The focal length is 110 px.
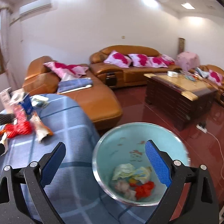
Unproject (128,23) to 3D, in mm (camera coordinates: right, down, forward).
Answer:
(511, -2413, 2154)

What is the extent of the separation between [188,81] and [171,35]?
121.56 inches

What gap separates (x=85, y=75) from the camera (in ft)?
5.480

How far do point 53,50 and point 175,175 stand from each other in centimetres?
272.6

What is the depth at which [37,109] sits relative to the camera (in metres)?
0.362

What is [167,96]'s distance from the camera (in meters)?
1.121

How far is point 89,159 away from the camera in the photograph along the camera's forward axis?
8.61 inches

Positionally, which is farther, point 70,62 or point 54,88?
point 70,62

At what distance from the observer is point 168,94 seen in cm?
109.4

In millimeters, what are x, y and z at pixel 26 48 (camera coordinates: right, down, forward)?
(-1948, -1508, 1532)

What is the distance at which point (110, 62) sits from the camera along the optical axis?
1.978 meters

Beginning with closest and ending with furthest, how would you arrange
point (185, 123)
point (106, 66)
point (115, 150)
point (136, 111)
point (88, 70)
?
1. point (115, 150)
2. point (185, 123)
3. point (136, 111)
4. point (106, 66)
5. point (88, 70)

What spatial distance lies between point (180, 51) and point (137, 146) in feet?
15.276

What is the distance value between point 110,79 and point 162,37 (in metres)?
2.836

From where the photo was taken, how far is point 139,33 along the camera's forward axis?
7.858 feet

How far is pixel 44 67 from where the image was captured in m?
1.123

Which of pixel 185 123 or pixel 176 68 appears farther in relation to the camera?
pixel 176 68
